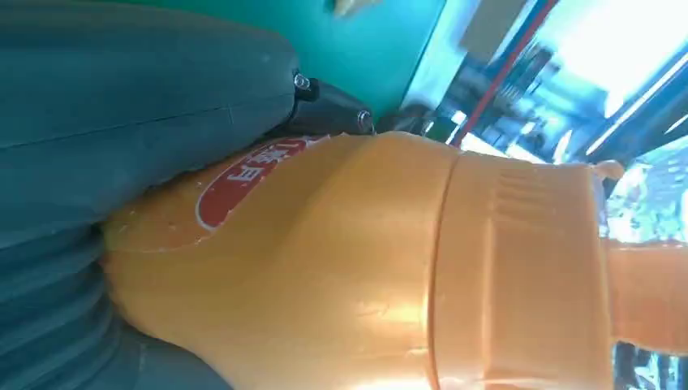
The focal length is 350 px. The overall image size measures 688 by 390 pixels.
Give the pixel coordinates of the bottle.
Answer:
(389, 267)

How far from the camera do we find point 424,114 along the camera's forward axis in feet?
3.520

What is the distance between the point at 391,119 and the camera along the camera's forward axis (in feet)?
3.002
